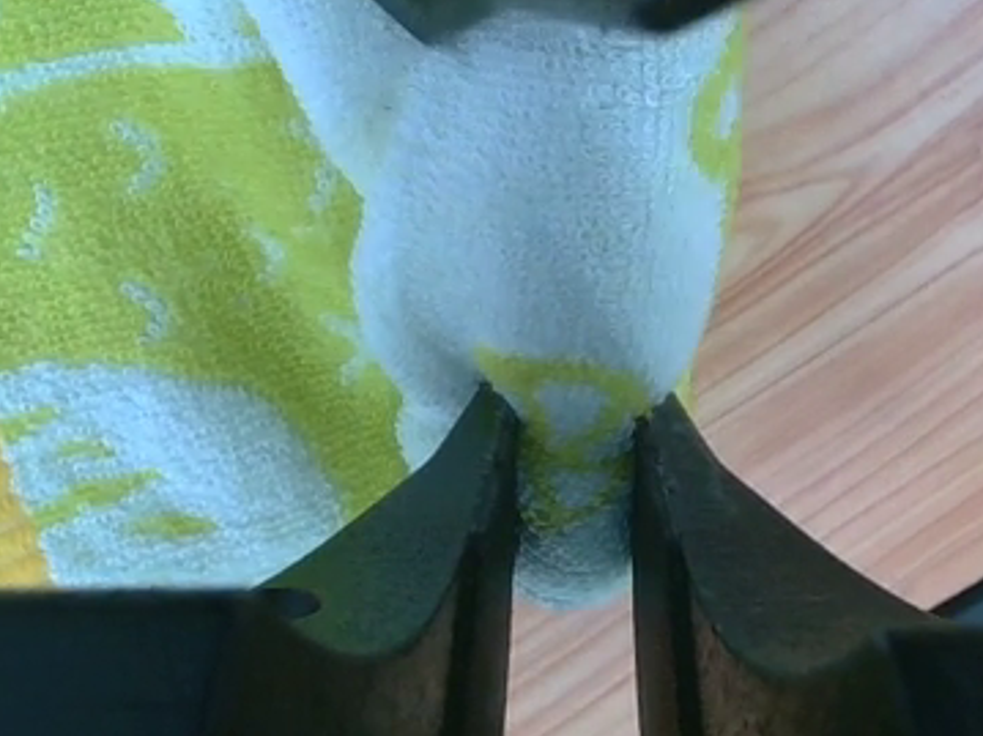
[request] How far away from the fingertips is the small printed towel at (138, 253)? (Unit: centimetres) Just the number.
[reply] 6.1
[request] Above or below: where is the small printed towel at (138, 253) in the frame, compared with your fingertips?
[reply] above
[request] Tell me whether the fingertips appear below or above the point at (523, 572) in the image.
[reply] above
